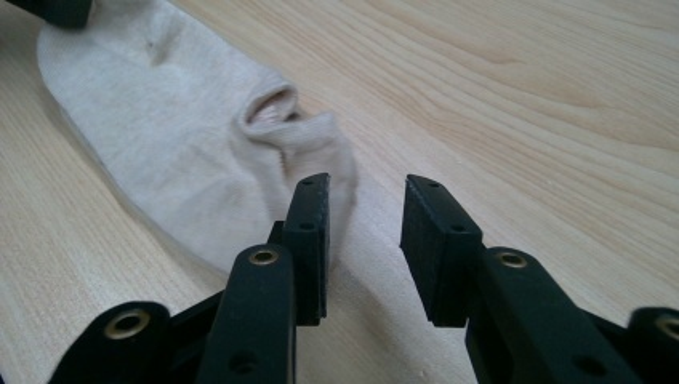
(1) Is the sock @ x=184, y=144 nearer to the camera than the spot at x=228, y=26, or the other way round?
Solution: The sock @ x=184, y=144
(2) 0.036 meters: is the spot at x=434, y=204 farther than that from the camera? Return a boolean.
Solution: True
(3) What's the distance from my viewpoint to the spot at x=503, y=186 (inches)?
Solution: 6 inches
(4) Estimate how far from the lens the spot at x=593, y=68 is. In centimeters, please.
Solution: 20 centimeters
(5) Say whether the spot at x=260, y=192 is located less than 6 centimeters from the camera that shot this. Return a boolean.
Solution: False
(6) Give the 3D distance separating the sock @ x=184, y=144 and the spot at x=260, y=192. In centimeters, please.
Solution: 4 centimeters
